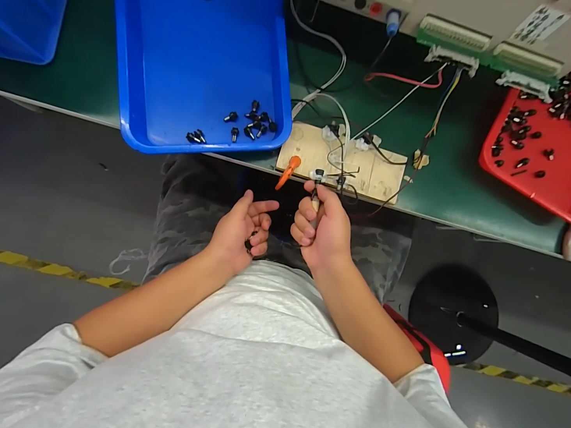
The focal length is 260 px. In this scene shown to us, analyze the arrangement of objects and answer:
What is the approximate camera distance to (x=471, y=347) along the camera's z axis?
4.420 ft

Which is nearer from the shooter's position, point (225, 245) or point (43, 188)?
point (225, 245)

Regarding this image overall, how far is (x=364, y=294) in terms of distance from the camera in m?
0.365

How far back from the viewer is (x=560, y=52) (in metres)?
0.328

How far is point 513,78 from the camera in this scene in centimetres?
33.3

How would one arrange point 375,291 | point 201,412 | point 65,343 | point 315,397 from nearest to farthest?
1. point 201,412
2. point 315,397
3. point 65,343
4. point 375,291

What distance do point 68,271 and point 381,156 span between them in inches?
49.94

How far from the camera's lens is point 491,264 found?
4.133ft

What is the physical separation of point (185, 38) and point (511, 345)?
1530 mm

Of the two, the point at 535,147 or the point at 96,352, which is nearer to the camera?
the point at 96,352

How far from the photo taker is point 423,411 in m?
0.293

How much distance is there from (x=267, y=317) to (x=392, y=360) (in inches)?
7.36

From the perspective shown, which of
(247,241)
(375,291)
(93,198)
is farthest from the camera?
(93,198)

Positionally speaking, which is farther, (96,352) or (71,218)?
(71,218)

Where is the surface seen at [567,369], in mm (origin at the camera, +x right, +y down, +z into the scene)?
(900, 496, 828)

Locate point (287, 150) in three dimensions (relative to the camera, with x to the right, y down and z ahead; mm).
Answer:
(3, -99, 404)

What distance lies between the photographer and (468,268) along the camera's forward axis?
4.523ft

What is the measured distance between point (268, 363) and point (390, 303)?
3.607ft

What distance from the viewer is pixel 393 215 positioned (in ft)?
1.762

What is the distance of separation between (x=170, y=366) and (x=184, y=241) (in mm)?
315

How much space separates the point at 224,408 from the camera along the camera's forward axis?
0.226 m

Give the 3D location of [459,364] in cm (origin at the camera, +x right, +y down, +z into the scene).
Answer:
(89.7, 77.6, 133.7)

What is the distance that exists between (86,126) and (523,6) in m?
1.284
